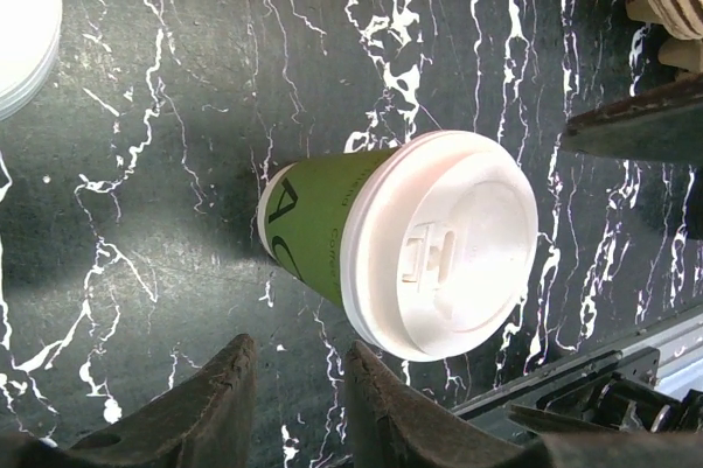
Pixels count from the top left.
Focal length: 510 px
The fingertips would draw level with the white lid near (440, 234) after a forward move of 0.04m.
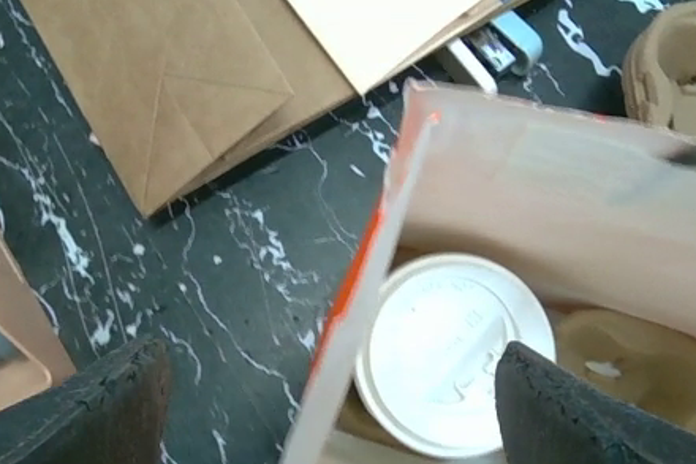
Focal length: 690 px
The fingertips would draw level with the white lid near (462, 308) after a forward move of 0.09m.
